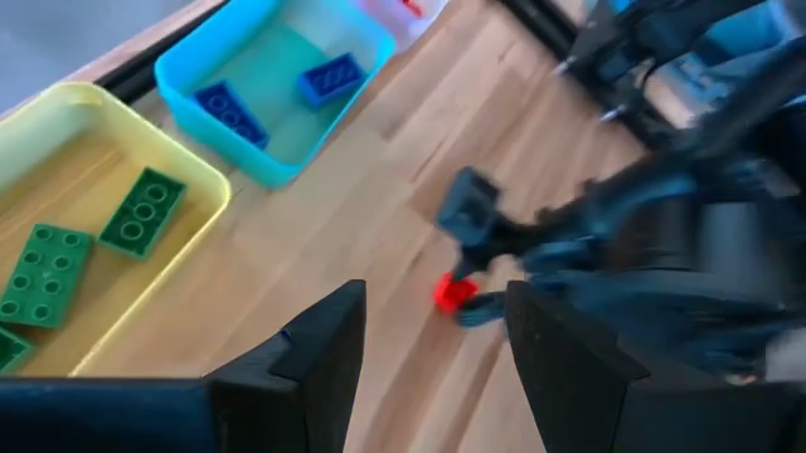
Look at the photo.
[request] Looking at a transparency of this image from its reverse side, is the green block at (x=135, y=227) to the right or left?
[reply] right
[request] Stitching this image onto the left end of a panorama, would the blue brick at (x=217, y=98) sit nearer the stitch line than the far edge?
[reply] no
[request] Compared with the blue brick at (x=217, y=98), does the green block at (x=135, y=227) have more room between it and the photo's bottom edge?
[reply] no
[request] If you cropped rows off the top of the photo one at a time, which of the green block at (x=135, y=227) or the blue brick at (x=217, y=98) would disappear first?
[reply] the blue brick
